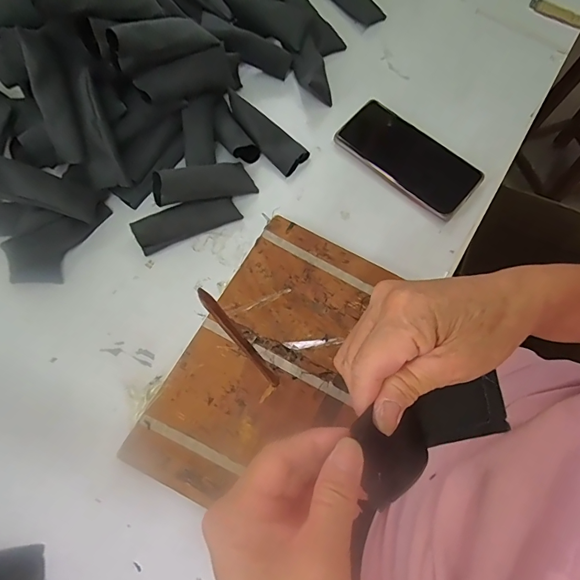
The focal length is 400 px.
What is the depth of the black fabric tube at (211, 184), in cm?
40.4
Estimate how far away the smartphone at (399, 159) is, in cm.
44.9
